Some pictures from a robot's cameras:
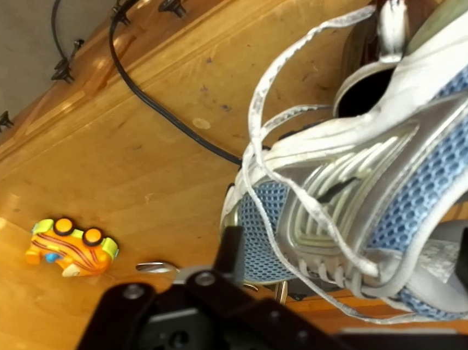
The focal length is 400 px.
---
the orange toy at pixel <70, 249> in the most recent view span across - 0.08 m
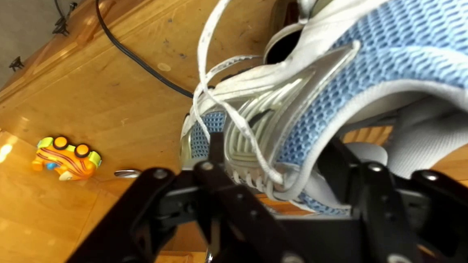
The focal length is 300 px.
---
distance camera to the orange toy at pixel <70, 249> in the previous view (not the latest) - 0.59 m
